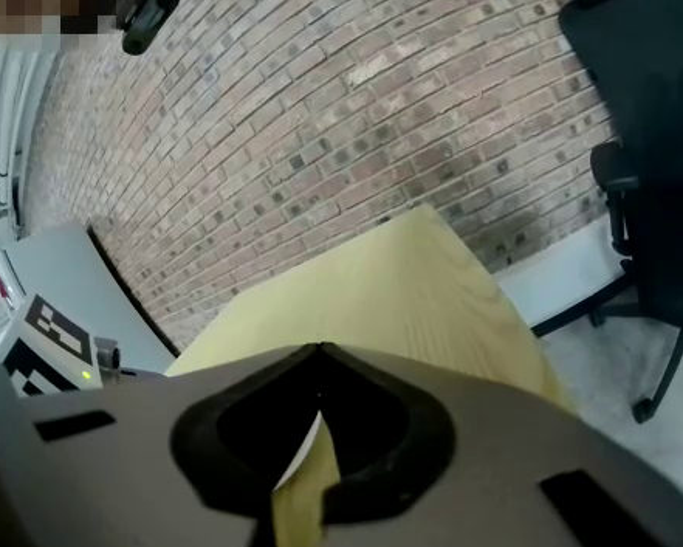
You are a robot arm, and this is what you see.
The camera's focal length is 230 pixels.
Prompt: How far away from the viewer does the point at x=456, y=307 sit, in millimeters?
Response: 205 mm

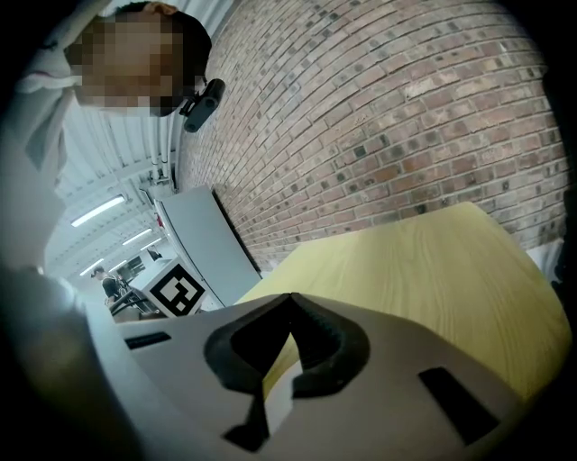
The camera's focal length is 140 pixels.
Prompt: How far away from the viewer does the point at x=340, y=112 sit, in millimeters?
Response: 424 mm

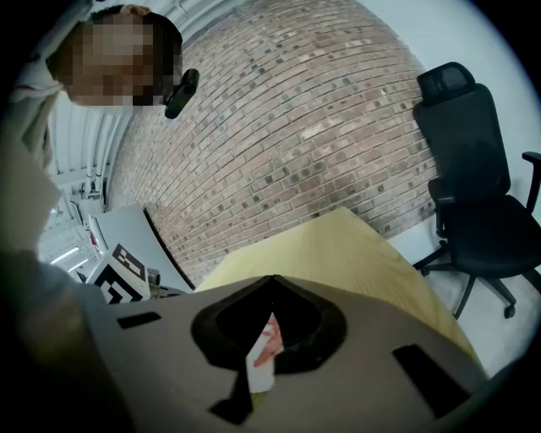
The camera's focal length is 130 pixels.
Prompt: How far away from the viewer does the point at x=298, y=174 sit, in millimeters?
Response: 635 mm

